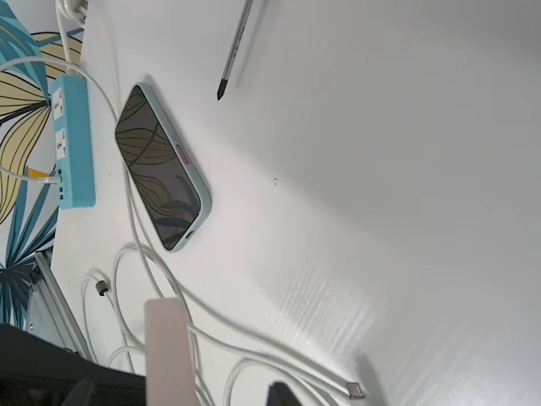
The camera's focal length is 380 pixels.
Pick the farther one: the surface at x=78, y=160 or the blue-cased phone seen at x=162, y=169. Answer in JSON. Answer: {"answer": "surface at x=78, y=160"}
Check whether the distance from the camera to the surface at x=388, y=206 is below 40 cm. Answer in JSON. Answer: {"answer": true}
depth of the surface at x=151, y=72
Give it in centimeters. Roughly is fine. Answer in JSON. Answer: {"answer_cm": 35}
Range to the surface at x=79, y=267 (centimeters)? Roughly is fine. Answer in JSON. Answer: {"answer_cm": 49}
